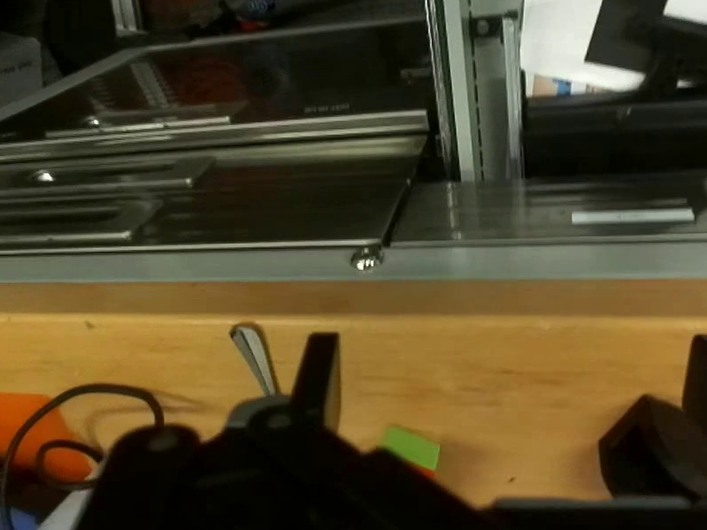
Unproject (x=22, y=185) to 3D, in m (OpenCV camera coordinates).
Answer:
(-0.298, -0.072, 0.608)

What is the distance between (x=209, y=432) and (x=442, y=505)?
346mm

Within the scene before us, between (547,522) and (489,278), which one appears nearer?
(547,522)

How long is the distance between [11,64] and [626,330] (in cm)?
139.4

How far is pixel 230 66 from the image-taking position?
89.7 cm

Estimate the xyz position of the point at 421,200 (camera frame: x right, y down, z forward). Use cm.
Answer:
(4.7, -4.4, 43.9)

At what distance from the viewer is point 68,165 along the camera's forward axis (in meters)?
0.630

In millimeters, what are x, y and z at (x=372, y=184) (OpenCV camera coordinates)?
(14, -58, 470)

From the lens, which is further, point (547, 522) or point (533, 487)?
point (533, 487)

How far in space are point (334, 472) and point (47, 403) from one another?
1.281 ft

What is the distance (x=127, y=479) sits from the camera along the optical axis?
0.329 ft

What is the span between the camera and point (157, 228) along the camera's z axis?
1.533 ft

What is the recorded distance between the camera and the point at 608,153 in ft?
1.468

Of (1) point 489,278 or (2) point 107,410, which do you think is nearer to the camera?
(1) point 489,278

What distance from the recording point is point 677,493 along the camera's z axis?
0.922 feet

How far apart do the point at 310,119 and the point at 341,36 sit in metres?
0.465

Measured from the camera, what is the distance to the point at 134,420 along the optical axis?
1.386ft

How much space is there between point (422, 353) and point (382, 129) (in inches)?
10.61

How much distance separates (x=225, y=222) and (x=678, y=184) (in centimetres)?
29.8

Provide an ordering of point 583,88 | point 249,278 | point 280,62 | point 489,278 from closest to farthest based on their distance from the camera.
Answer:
point 489,278 → point 249,278 → point 583,88 → point 280,62

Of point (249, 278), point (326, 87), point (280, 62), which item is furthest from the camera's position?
point (280, 62)

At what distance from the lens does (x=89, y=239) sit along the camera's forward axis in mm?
473

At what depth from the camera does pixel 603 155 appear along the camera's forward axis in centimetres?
44.9
